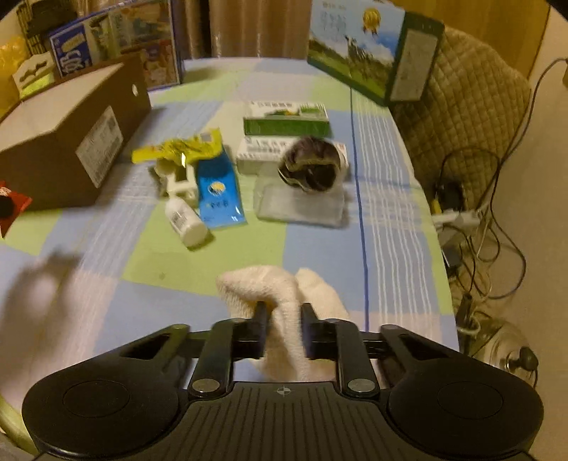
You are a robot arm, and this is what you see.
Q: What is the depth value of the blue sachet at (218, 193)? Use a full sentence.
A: The range from the camera to the blue sachet at (218, 193) is 27.6 centimeters.
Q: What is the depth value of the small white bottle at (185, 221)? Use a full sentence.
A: The range from the camera to the small white bottle at (185, 221) is 22.7 centimeters.
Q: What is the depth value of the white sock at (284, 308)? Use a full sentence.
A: The range from the camera to the white sock at (284, 308) is 13.2 centimeters.
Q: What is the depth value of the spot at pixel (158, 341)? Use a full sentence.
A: The range from the camera to the spot at pixel (158, 341) is 7.8 centimeters.
